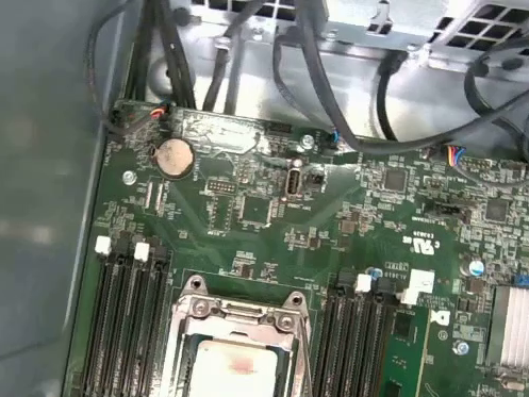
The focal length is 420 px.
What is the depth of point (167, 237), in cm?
23.4
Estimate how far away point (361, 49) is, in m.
0.25
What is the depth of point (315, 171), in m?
0.23
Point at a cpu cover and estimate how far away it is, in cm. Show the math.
Position in the image: (237, 311)
Opposite edges: (164, 362), (303, 383)
Span in the image = √((303 - 164)² + (383 - 362)²) = 141 px
Real span ≈ 7.6 cm
Distance from the camera = focal length × real span / span in the image = 420 × 7.6 / 141 = 22.6 cm
